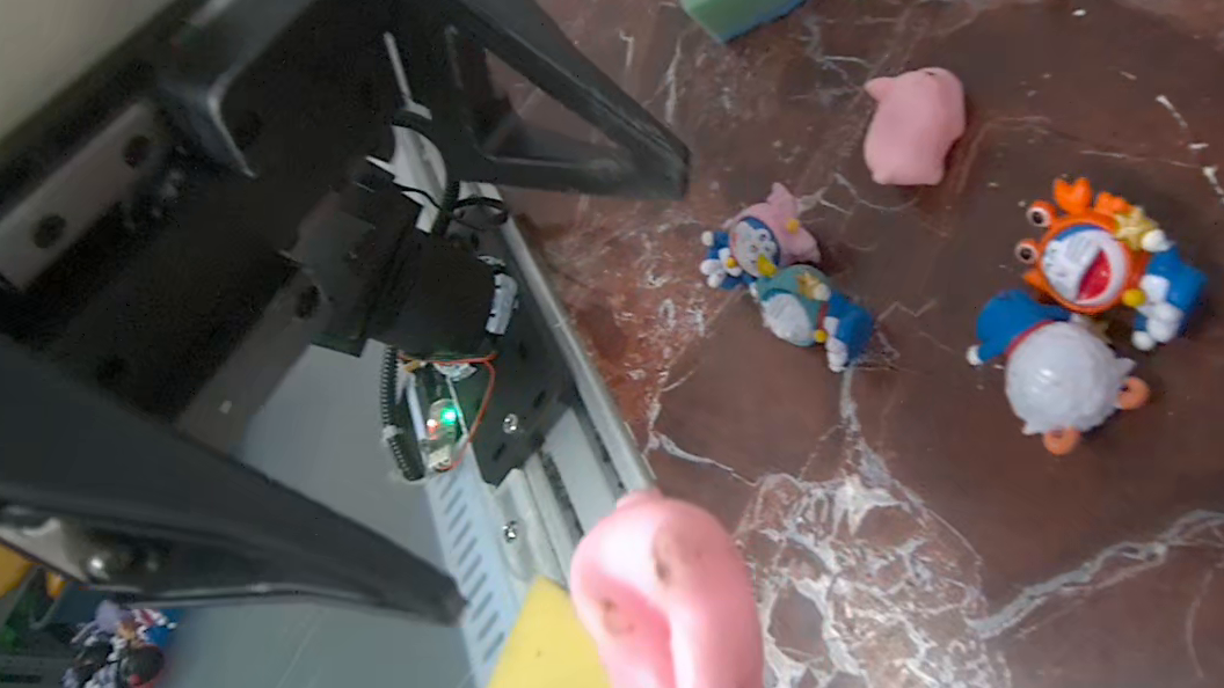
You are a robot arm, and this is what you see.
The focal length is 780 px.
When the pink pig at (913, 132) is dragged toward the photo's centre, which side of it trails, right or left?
right
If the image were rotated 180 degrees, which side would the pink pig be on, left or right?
left
